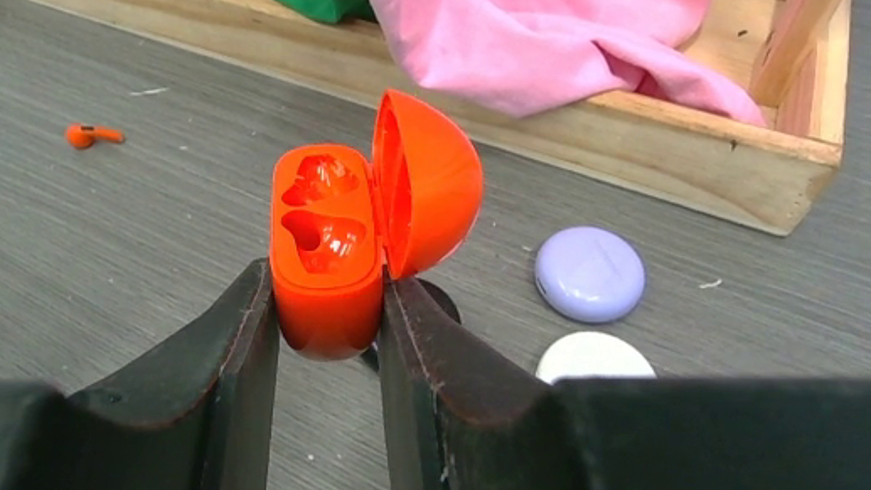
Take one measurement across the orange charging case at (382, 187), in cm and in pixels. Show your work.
Real span ~ 4.5 cm
Endpoints: (276, 306), (445, 118)
Span in pixels = sqrt((445 - 276)**2 + (306 - 118)**2) = 253 px
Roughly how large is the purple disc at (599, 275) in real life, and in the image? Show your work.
Real span ~ 4.8 cm
Endpoints: (536, 275), (644, 275)
Span in pixels = 644 - 536 = 108 px
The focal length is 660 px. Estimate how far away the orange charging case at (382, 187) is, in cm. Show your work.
Distance from the camera = focal length * real span / span in pixels = 660 * 4.5 / 253 = 11.7 cm
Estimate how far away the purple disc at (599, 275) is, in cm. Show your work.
Distance from the camera = focal length * real span / span in pixels = 660 * 4.8 / 108 = 29.3 cm
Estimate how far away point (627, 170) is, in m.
0.349
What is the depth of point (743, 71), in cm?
40.9
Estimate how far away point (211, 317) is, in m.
0.108
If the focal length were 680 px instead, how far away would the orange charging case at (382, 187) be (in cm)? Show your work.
Distance from the camera = focal length * real span / span in pixels = 680 * 4.5 / 253 = 12.1 cm
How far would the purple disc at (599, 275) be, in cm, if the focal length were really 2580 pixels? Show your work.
Distance from the camera = focal length * real span / span in pixels = 2580 * 4.8 / 108 = 114.7 cm
